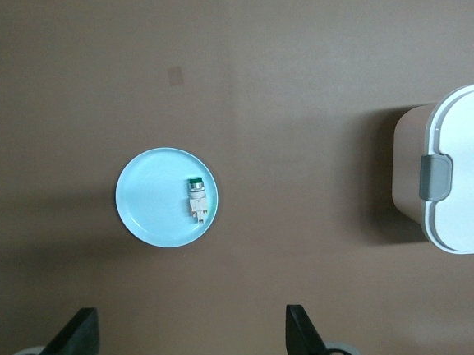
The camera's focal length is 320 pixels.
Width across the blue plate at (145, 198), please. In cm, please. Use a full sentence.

The real-world width of the blue plate at (145, 198) is close to 18.7cm.

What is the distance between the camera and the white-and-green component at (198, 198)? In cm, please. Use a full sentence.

The white-and-green component at (198, 198) sits 55.9cm from the camera.

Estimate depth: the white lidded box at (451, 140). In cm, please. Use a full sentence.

The camera depth at the white lidded box at (451, 140) is 42.8cm.

